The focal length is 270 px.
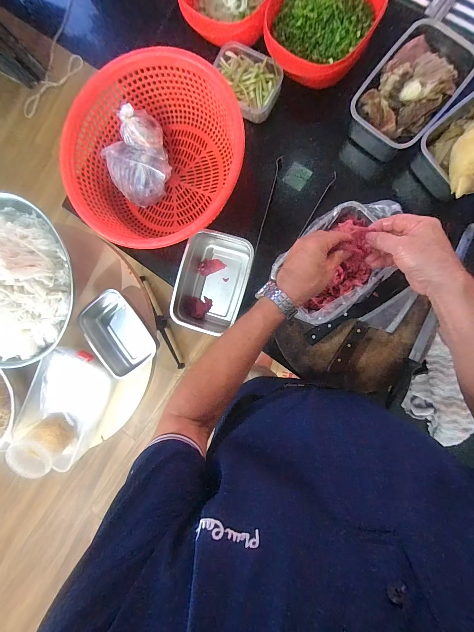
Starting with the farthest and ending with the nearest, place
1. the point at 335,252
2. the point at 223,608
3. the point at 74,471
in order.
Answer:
the point at 74,471 → the point at 335,252 → the point at 223,608

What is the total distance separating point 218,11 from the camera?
0.590 meters

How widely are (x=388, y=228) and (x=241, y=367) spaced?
0.302m

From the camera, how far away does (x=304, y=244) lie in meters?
0.387

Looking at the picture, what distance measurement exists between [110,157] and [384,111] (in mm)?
568

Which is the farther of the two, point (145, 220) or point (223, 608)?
point (145, 220)

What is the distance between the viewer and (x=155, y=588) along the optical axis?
0.548ft

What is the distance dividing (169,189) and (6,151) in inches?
52.13

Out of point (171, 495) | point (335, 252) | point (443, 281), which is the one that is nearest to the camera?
point (171, 495)

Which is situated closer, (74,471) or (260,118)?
(260,118)

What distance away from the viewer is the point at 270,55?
0.547 meters

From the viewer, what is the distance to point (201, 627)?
0.145m

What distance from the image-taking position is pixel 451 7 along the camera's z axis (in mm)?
1124

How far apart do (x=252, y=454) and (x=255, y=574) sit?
0.361ft

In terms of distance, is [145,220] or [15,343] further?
[145,220]

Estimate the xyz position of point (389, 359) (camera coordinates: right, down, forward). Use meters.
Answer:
(0.326, 0.092, 0.581)

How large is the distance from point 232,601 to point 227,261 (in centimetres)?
57.9

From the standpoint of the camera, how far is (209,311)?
66.5cm

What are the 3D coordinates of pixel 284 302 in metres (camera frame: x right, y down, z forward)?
(0.064, -0.018, 0.371)

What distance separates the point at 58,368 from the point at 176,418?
47.6 centimetres

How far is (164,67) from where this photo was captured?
54.9 centimetres

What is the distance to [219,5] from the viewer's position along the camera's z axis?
0.580m

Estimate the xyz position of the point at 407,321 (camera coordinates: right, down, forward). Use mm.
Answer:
(355, 11, 567)
